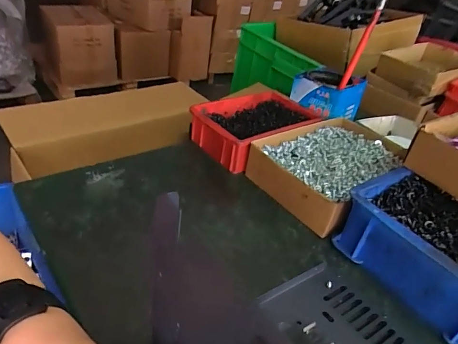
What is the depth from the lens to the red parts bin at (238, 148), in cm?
62.4
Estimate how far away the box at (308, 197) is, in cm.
55.8
